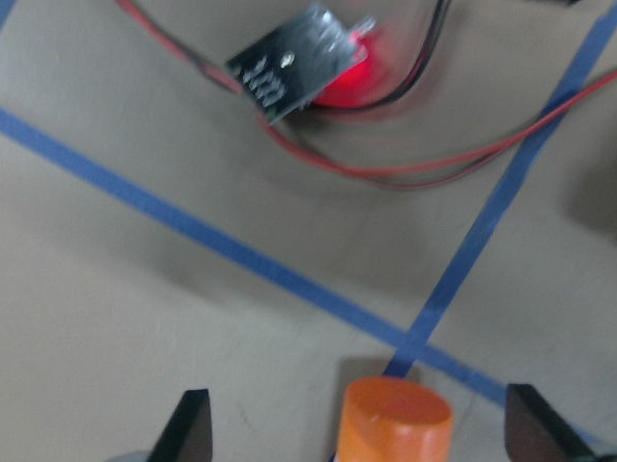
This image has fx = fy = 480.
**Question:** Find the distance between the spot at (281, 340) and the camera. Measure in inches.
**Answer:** 9.0 inches

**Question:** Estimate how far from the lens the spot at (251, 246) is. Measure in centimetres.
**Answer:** 22.5 centimetres

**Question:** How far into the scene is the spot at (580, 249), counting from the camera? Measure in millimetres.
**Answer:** 222 millimetres

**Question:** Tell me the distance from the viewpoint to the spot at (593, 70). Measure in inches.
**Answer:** 8.5 inches

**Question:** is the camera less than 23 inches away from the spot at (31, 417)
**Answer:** yes

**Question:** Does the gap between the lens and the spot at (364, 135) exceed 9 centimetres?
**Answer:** yes

